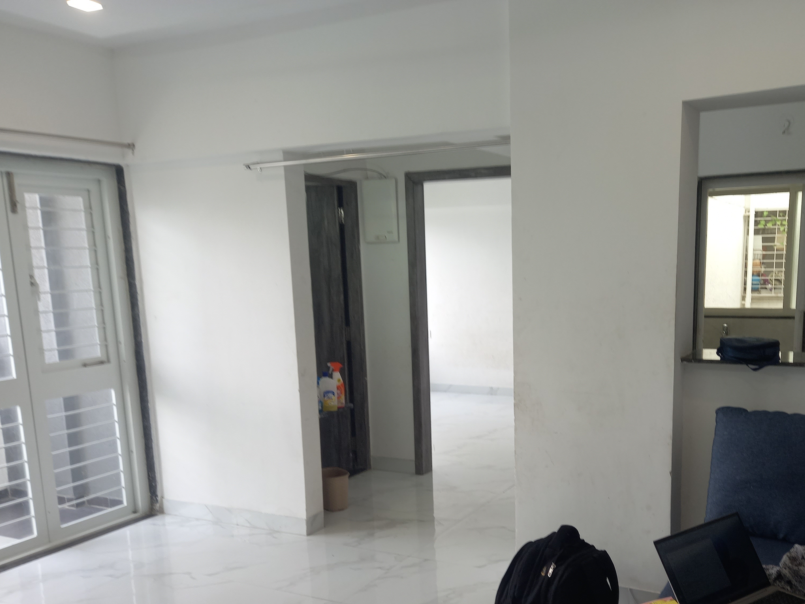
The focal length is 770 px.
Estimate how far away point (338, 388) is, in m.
4.728
